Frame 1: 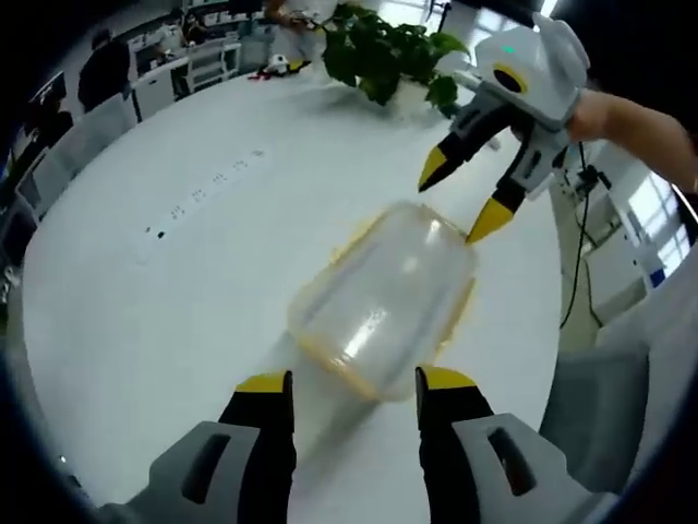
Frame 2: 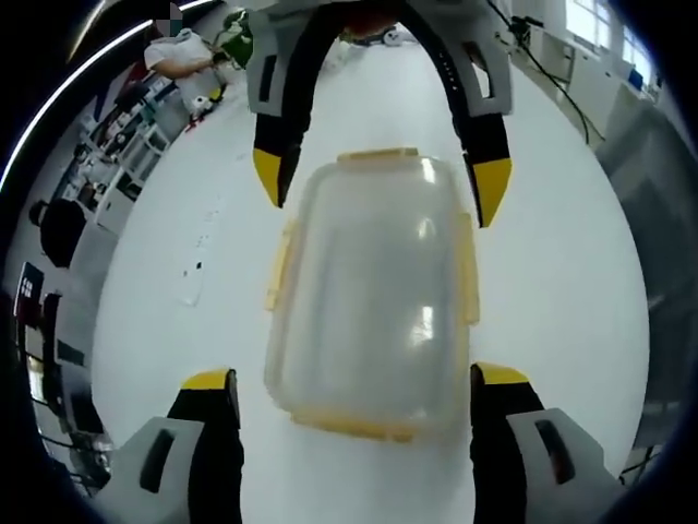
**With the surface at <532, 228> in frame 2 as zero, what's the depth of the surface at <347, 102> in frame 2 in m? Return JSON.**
{"value_m": 0.160}

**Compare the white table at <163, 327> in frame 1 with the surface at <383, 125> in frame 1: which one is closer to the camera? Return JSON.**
{"value": "white table at <163, 327> in frame 1"}

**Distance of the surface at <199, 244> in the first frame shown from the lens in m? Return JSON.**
{"value_m": 0.239}

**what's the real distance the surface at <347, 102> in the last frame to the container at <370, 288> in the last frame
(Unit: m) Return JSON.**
{"value_m": 0.337}

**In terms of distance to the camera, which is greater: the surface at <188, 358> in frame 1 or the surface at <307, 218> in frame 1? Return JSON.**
{"value": "surface at <307, 218> in frame 1"}

